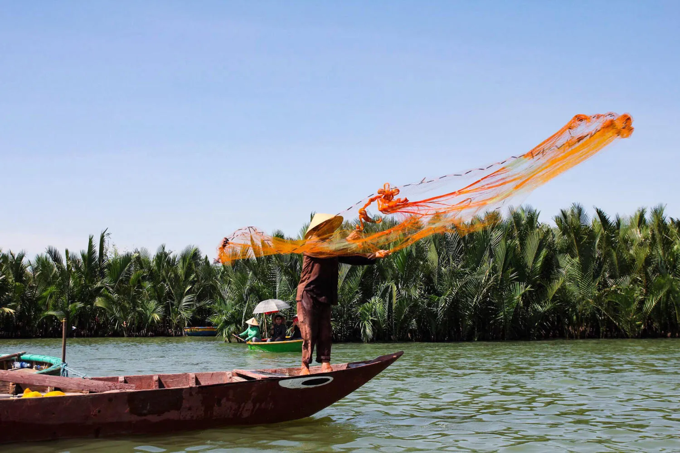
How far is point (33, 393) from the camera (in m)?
7.73
